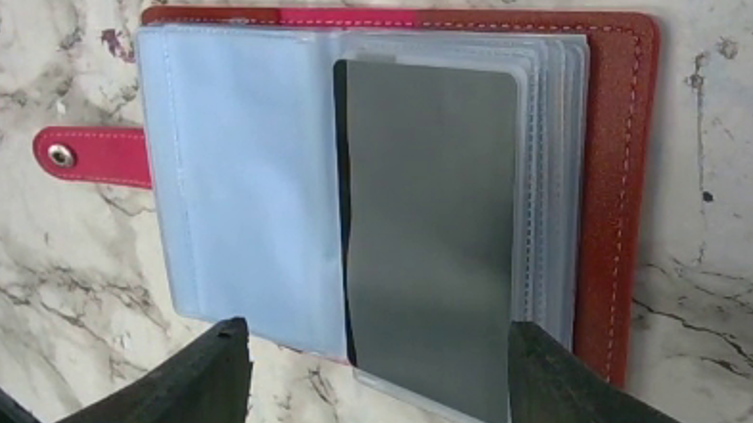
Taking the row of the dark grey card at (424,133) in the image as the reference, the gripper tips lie below it.
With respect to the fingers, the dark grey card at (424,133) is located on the right.
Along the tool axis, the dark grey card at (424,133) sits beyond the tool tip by 0.049 metres.
